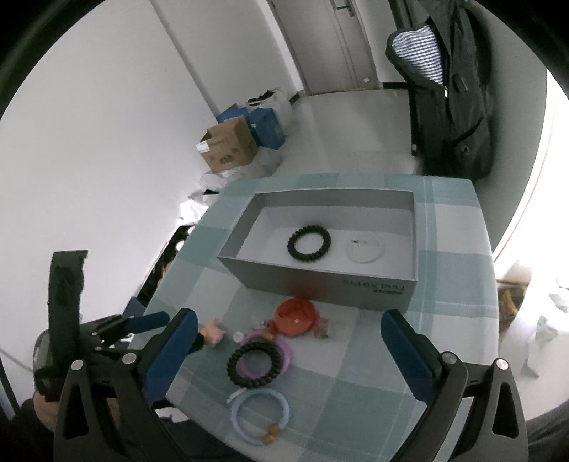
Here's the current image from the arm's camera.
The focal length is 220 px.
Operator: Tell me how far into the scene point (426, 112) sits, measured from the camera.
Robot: 332 millimeters, roughly.
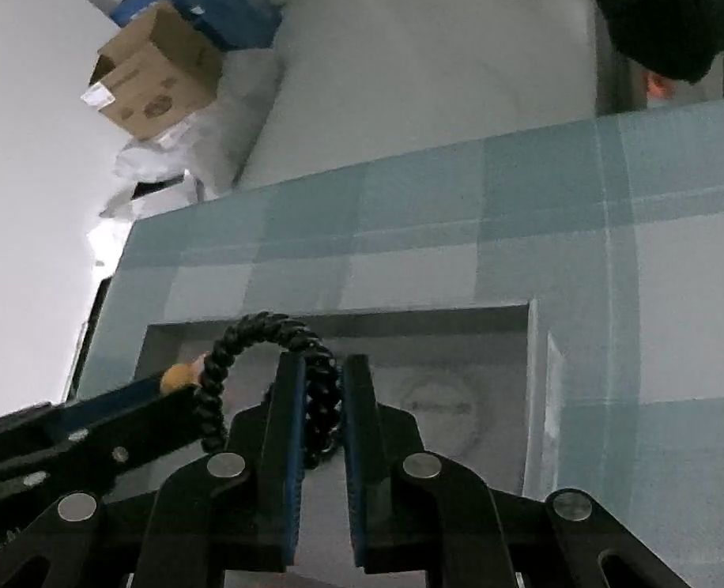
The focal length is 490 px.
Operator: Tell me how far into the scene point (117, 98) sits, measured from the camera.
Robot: 955 millimeters, roughly.
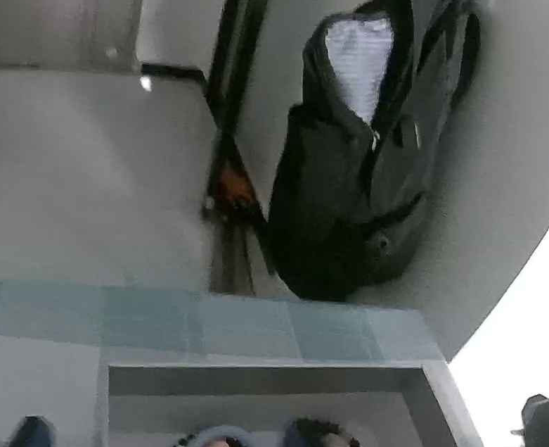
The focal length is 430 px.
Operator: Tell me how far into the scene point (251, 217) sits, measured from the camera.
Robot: 1162 millimeters, roughly.
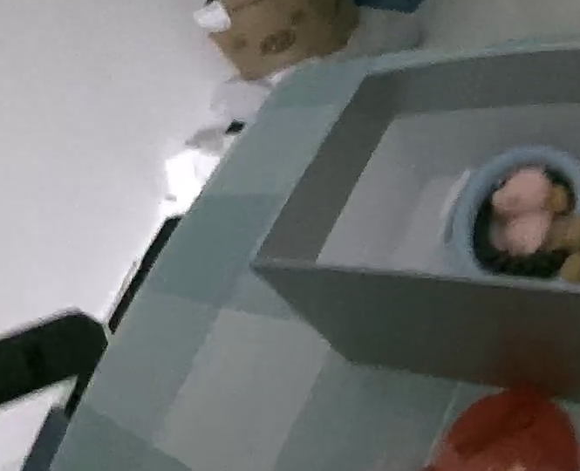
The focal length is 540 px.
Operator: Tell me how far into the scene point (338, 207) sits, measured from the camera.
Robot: 196 millimeters, roughly.
